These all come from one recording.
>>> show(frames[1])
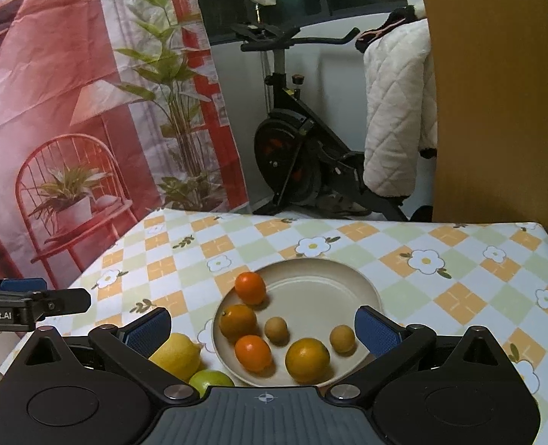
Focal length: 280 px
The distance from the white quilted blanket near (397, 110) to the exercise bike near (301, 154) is 66.2 cm.
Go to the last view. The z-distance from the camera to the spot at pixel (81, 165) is 81.6 cm.
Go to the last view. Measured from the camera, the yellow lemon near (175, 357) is 25.7 cm away.
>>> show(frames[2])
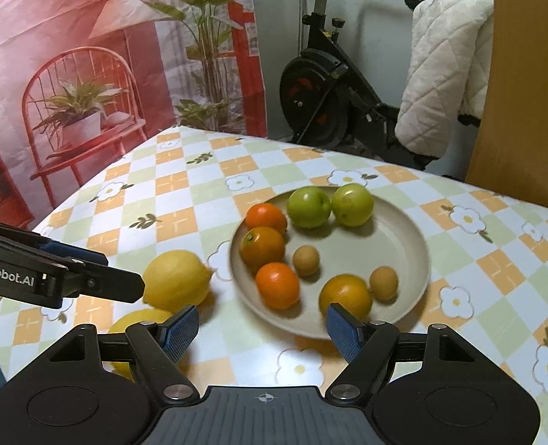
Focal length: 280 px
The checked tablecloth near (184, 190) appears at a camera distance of 41.2 cm.
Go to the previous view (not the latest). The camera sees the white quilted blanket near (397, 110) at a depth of 64.3 cm.
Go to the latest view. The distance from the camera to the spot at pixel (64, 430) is 3.1 cm.
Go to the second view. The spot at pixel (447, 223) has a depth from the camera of 31.1 cm.
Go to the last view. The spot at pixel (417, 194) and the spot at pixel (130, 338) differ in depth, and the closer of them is the spot at pixel (130, 338).
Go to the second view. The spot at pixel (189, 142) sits 55.0 cm from the camera.
